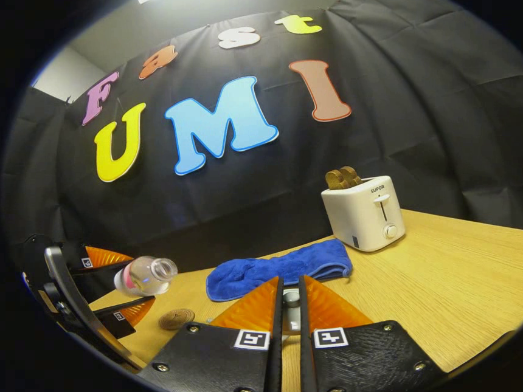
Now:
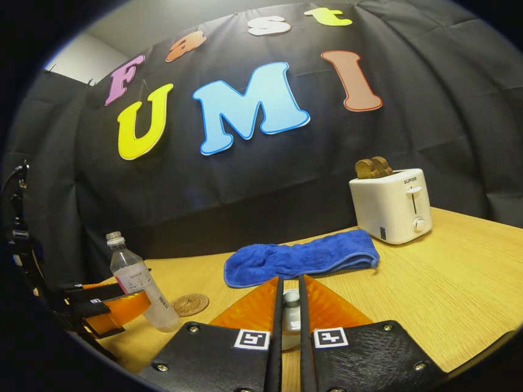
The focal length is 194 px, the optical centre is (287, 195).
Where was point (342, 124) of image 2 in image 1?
[311, 135]
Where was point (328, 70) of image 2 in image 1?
[296, 81]
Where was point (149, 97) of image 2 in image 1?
[123, 117]
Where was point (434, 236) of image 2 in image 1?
[408, 240]
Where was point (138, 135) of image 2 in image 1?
[115, 156]
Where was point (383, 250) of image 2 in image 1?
[357, 258]
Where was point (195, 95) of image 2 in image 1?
[167, 114]
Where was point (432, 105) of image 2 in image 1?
[401, 109]
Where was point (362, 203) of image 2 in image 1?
[334, 213]
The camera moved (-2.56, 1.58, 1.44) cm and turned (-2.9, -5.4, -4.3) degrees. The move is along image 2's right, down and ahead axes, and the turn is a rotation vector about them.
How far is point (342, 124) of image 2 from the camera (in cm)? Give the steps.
Same point in image 1: (311, 135)
Lens distortion: too large to triangulate
Estimated depth ≈ 58.0 cm
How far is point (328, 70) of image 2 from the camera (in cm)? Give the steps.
Same point in image 1: (296, 81)
Lens distortion: too large to triangulate
Estimated depth ≈ 58.7 cm
